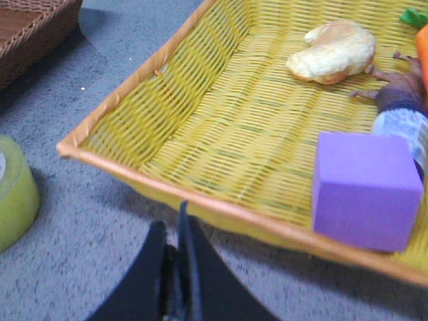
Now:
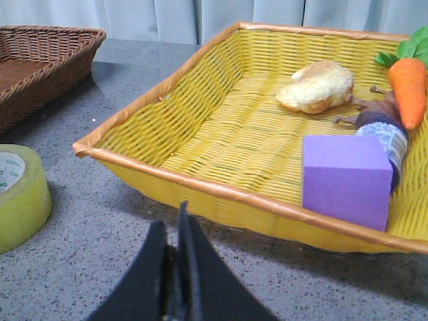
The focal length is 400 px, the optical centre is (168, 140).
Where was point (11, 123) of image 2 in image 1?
out of view
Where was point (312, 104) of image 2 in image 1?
[328, 76]
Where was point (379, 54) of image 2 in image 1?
[406, 10]
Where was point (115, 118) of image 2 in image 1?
[105, 106]
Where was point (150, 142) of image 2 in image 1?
[146, 127]
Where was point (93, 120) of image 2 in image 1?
[83, 88]
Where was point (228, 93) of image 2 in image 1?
[232, 55]
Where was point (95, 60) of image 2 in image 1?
[83, 7]
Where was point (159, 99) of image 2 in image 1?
[154, 74]
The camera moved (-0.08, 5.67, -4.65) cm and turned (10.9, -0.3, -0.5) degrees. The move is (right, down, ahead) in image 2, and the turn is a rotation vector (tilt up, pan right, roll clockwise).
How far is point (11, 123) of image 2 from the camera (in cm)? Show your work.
Match in image 1: out of view, so can't triangulate
Estimated depth ≈ 52.3 cm
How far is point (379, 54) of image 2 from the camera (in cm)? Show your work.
Match in image 1: (406, 10)
Lens distortion: small
With the camera's turn undone = (406, 10) rotated by (-10.9, 0.3, 0.5) degrees = (400, 92)
Shift in y = 92 - 54 = 38 px
Pixels from centre = 92 - 140 = -48 px
Depth = (focal length · move down - pixels from centre · move ahead) / shift = (400 · 5.67 - (-48) · (-4.65)) / 38 = (2268 - 223.2) / 38 = 2044.8 / 38 = 53.8 cm
